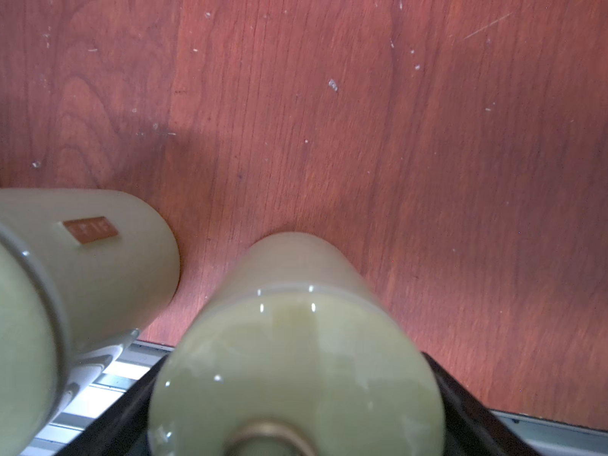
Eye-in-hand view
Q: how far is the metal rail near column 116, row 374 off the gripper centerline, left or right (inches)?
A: 4.3 inches left or so.
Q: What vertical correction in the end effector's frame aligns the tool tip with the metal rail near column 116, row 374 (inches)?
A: Move the gripper 2.2 inches down.
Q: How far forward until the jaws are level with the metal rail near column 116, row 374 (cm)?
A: Around 3.7 centimeters to go.
